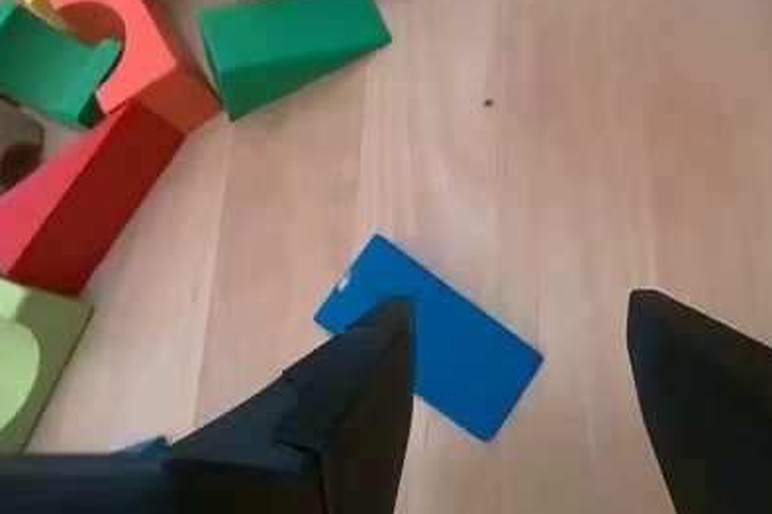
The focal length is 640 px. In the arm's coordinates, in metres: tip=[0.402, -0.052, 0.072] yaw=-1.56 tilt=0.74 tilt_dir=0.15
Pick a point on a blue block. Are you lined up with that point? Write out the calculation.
Blue block: at (479, 365)
Going straight down, the gripper lands at: (532, 389)
Offset right in the picture ≈ -0.015 m
Offset up in the picture ≈ 0.006 m
Picture right, in the arm's axes = (cos(yaw), sin(yaw)) = (cos(-1.56), sin(-1.56)) = (0.011, -1.000)
Picture up, in the arm's axes = (-sin(yaw), cos(yaw)) = (1.000, 0.011)
Move = offset right × picture right + offset up × picture up = -0.015 × (0.011, -1.000) + 0.006 × (1.000, 0.011) = (0.006, 0.015) m
Goal = tip + move = (0.402, -0.052) + (0.006, 0.015) = (0.408, -0.037) m
Distance to move = √(0.006² + 0.015²) = 0.016 m
Lined up (within 0.02 m)? 0.016 < 0.02, so yes
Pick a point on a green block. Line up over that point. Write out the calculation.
Green block: at (283, 40)
Going straight down, the gripper lands at: (532, 389)
Offset right in the picture ≈ -0.078 m
Offset up in the picture ≈ 0.114 m
Picture right, in the arm's axes = (cos(yaw), sin(yaw)) = (cos(-1.56), sin(-1.56)) = (0.011, -1.000)
Picture up, in the arm's axes = (-sin(yaw), cos(yaw)) = (1.000, 0.011)
Move = offset right × picture right + offset up × picture up = -0.078 × (0.011, -1.000) + 0.114 × (1.000, 0.011) = (0.113, 0.079) m
Goal = tip + move = (0.402, -0.052) + (0.113, 0.079) = (0.515, 0.027) m
Distance to move = √(0.113² + 0.079²) = 0.138 m
Lined up to begin with (within 0.02 m)? 0.138 ≥ 0.02, so no
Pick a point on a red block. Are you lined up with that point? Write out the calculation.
Red block: at (51, 226)
Going straight down, the gripper lands at: (532, 389)
Offset right in the picture ≈ -0.144 m
Offset up in the picture ≈ 0.050 m
Picture right, in the arm's axes = (cos(yaw), sin(yaw)) = (cos(-1.56), sin(-1.56)) = (0.011, -1.000)
Picture up, in the arm's axes = (-sin(yaw), cos(yaw)) = (1.000, 0.011)
Move = offset right × picture right + offset up × picture up = -0.144 × (0.011, -1.000) + 0.050 × (1.000, 0.011) = (0.048, 0.145) m
Goal = tip + move = (0.402, -0.052) + (0.048, 0.145) = (0.450, 0.093) m
Distance to move = √(0.048² + 0.145²) = 0.153 m
Lined up (within 0.02 m)? 0.153 ≥ 0.02, so no
